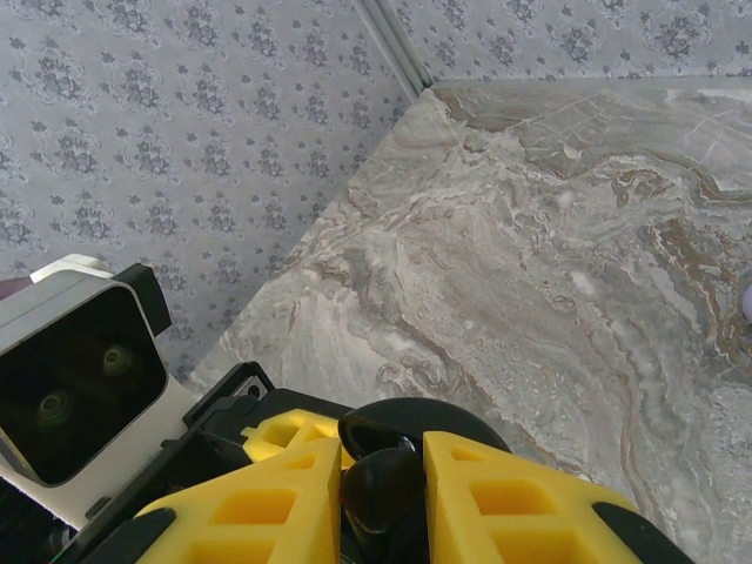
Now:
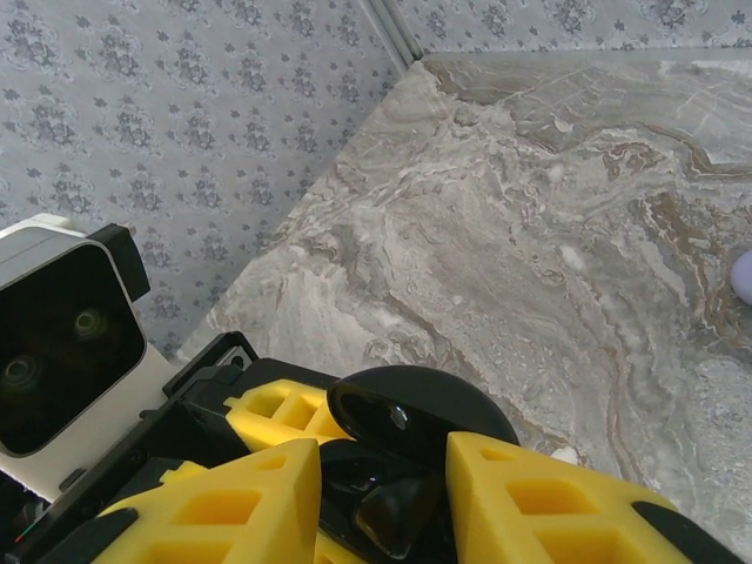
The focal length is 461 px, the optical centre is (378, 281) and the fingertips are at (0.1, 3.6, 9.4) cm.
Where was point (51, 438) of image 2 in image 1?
[79, 469]
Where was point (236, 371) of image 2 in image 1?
[253, 402]
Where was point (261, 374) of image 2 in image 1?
[276, 404]
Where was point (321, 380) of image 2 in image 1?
[333, 410]
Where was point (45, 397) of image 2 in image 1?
[74, 429]
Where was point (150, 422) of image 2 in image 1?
[172, 451]
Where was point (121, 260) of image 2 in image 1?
[145, 297]
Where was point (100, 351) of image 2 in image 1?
[125, 382]
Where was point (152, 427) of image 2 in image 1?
[173, 456]
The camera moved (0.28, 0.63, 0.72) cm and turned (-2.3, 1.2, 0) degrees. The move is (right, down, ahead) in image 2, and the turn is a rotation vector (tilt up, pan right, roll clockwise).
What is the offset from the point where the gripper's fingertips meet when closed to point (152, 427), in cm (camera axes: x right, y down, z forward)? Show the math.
Same point in image 1: (173, 456)
Lens distortion: small, but the shift is too small to rely on once the turn is undone
Estimated depth ≈ 14.0 cm
Right of the camera = (x - centre x) * depth / focal length = (152 - 378) * 14.0 / 461 = -6.9 cm
Down from the camera = (y - centre y) * depth / focal length = (427 - 281) * 14.0 / 461 = 4.4 cm
From the fingertips = (right, down, depth) - fingertips = (-6.9, 4.4, 14.0) - (0.1, 3.6, 9.4) = (-7.0, 0.8, 4.6) cm
Would closing now pinch that exact spot? no
